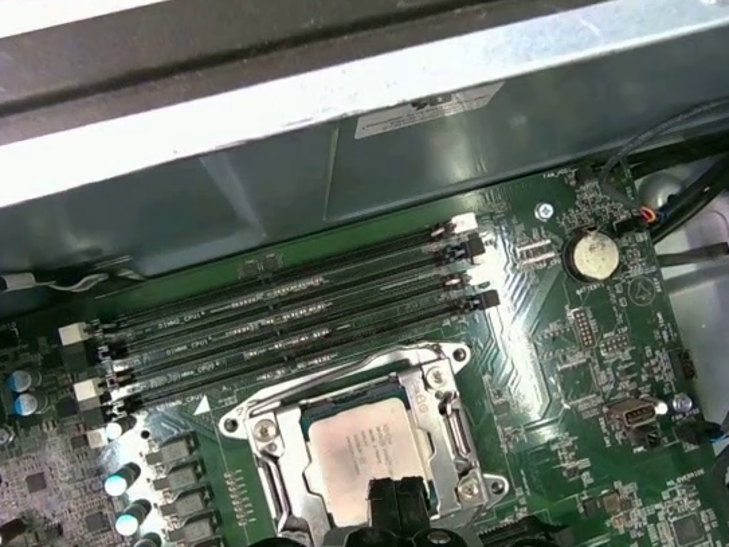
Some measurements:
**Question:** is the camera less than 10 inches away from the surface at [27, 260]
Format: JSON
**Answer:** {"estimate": true}

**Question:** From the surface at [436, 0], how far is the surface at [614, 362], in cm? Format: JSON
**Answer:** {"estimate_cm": 19.9}

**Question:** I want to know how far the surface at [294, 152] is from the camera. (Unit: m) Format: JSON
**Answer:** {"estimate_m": 0.113}

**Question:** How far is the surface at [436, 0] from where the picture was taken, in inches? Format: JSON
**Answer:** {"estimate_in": 2.6}

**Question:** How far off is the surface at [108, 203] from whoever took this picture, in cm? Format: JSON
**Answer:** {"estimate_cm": 12.0}

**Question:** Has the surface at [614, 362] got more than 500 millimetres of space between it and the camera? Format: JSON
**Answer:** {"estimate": false}

